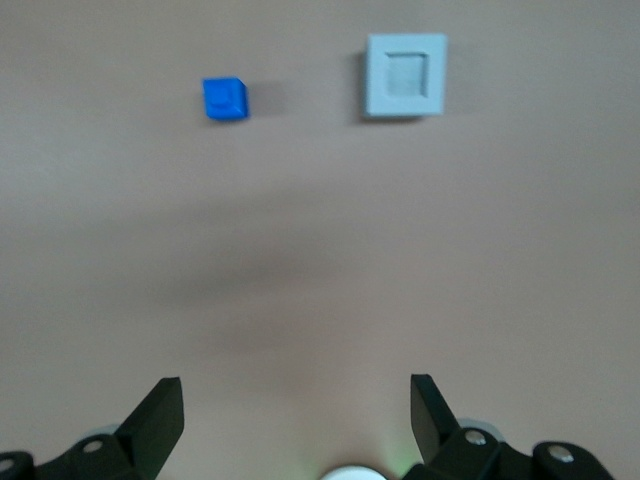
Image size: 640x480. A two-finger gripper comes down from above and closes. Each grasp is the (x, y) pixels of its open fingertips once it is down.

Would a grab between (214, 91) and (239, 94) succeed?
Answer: No

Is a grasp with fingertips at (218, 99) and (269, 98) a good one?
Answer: No

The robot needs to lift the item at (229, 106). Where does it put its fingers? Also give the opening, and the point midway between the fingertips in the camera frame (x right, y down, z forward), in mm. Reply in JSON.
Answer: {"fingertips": [[201, 101], [253, 98]], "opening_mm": 67, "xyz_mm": [-124, -180, 493]}

